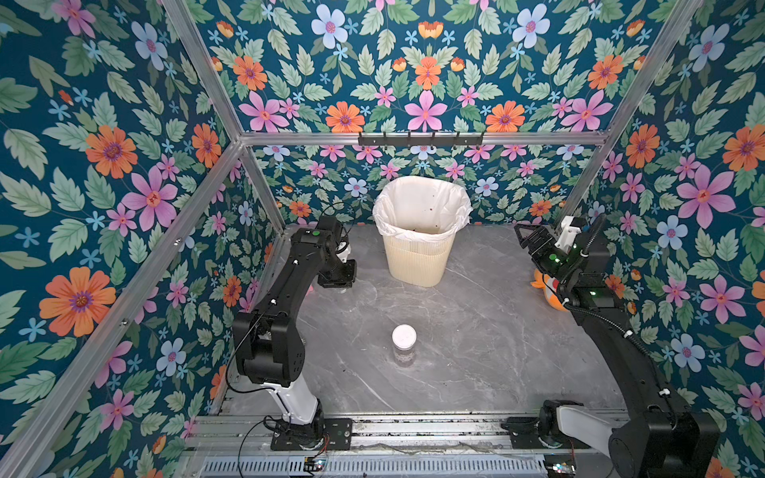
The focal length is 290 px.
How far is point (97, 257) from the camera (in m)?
0.539
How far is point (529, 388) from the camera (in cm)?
82.8
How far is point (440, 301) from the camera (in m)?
1.001
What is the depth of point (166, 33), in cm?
68.7
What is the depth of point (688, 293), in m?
0.713
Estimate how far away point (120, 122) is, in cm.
57.9
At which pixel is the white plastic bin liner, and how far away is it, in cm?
(415, 208), 98.7 cm
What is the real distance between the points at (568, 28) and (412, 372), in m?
1.003
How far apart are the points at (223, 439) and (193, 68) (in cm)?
96.9
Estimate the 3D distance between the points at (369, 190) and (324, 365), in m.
0.640
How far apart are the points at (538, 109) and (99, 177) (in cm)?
107.8
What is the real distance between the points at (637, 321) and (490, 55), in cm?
86.9
